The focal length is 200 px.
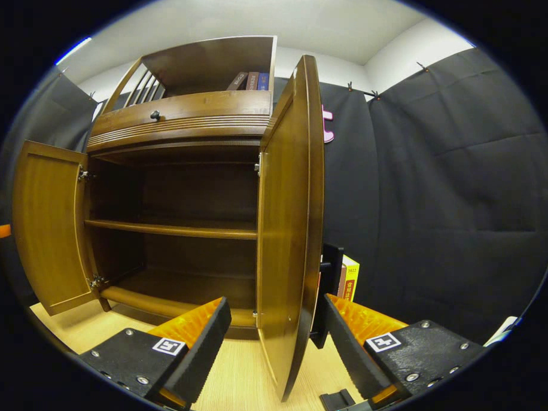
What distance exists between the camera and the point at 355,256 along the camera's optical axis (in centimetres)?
93.4

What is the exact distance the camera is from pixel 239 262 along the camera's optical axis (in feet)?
2.36

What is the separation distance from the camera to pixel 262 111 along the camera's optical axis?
0.40 meters

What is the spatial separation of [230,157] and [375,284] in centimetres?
104.1

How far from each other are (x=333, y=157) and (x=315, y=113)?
0.91 m

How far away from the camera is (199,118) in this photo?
1.301 ft

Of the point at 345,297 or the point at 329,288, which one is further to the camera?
the point at 345,297

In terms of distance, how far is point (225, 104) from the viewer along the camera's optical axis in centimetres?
40.3

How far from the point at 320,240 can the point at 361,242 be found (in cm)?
94.6

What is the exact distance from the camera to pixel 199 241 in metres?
0.72

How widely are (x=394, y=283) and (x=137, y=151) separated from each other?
1248 millimetres

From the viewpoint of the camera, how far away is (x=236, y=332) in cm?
39.4

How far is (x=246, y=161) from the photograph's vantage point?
1.957ft

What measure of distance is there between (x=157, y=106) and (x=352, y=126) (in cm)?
99.7

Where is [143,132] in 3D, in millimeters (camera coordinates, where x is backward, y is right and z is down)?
(-386, -344, -221)

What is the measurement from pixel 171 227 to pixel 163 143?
0.24 meters

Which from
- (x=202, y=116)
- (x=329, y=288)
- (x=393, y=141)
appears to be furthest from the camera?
(x=393, y=141)

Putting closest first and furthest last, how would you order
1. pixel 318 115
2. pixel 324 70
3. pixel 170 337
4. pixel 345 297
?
pixel 170 337
pixel 318 115
pixel 345 297
pixel 324 70

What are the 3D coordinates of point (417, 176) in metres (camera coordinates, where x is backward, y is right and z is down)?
(-0.743, 0.705, -0.168)

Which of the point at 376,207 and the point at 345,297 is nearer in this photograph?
the point at 345,297

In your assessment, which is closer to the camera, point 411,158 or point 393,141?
point 411,158

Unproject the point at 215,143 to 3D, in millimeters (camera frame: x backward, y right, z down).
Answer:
(-406, -134, -163)

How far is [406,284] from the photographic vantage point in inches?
28.11
